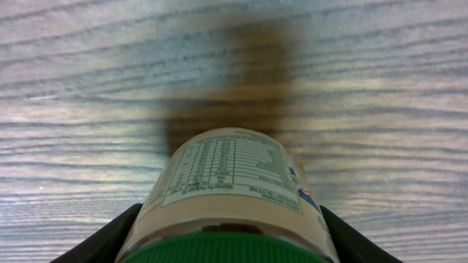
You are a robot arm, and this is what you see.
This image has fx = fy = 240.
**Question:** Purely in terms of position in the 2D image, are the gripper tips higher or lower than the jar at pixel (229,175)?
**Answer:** lower

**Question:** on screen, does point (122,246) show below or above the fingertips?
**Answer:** below

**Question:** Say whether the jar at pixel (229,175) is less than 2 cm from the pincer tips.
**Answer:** nope

